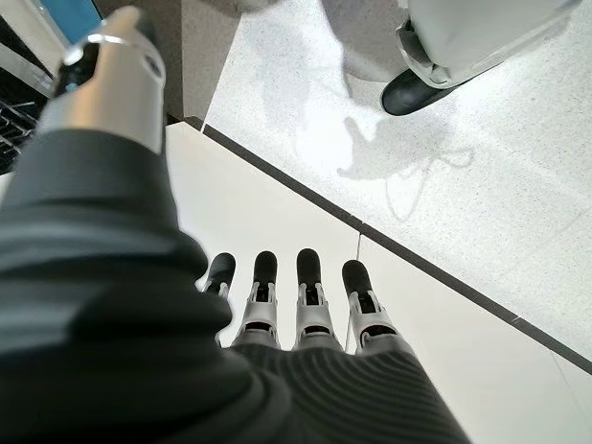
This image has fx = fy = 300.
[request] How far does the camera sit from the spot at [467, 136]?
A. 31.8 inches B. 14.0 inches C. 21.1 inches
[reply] C.
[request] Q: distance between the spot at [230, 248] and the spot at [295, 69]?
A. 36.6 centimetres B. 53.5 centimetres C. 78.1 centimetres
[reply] A.
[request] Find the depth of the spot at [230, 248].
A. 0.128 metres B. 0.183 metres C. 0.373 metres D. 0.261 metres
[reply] C.
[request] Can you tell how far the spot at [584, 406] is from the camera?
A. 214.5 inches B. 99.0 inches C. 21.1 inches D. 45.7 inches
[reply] C.
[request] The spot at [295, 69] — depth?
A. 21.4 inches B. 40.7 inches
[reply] A.
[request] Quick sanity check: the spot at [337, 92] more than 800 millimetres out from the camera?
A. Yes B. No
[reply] B.
